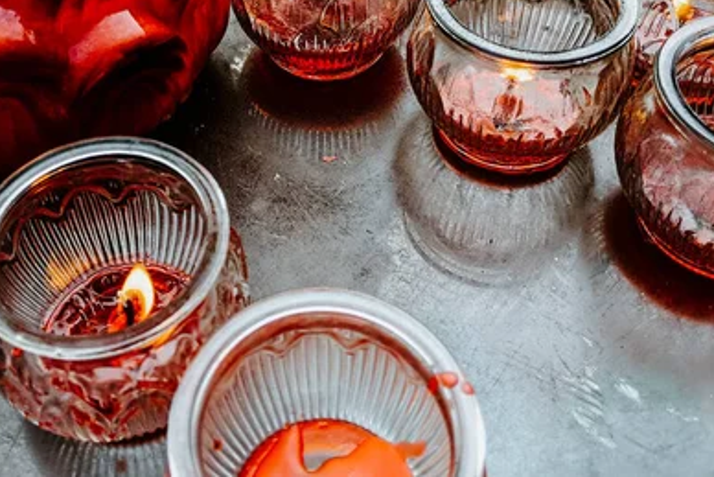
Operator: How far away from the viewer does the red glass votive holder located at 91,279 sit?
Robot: 394 mm
